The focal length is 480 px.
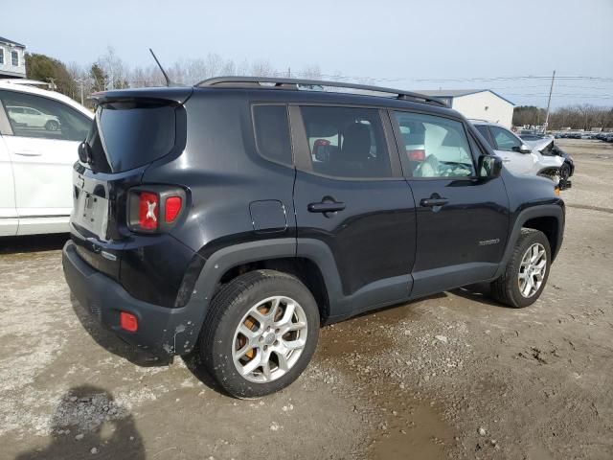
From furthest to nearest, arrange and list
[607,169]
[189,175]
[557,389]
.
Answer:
[607,169] > [557,389] > [189,175]

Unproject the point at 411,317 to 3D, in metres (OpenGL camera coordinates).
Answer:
(0.92, -0.77, -4.18)

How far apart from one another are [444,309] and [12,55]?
5387 centimetres

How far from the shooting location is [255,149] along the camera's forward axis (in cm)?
271

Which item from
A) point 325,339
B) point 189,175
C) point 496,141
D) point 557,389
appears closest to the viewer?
point 189,175

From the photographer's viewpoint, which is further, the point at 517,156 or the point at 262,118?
the point at 517,156

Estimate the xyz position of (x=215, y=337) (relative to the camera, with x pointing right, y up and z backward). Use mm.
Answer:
(-495, -589, -2607)

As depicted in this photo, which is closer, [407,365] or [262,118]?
[262,118]

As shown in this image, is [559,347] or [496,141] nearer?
[559,347]

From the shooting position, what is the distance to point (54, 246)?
5801mm

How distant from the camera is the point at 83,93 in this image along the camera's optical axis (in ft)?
168

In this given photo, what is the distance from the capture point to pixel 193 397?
2885 millimetres

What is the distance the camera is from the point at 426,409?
2877mm

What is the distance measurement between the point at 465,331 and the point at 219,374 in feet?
7.25

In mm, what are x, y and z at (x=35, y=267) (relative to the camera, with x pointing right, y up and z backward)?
(-2825, -395, -4980)

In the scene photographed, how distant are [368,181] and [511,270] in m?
1.91

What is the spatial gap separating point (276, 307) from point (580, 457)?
180cm

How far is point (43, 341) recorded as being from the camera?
3.46m

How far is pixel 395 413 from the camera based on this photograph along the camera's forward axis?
2826mm

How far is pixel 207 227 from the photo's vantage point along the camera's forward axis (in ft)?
8.11

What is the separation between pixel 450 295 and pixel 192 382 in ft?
9.17

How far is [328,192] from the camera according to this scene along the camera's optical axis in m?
2.91

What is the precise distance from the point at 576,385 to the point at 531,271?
1.47m
